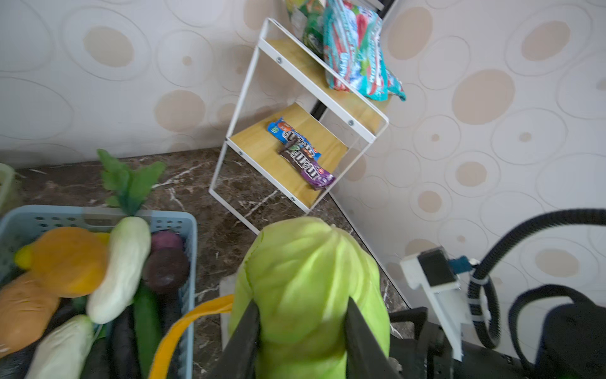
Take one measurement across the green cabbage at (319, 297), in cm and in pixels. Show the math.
Real span: about 6.3 cm
Edge pixels: (234, 297), (382, 297)
Apparent span = 382 - 234 = 148 px
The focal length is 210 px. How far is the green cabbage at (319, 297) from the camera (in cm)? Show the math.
Distance = focal length * real span / apparent span = 210 * 6.3 / 148 = 8.9 cm
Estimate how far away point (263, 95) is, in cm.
57.6
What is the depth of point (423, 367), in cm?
18.6
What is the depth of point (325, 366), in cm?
7.1
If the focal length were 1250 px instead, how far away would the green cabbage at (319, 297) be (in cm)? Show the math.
Distance = focal length * real span / apparent span = 1250 * 6.3 / 148 = 53.2 cm
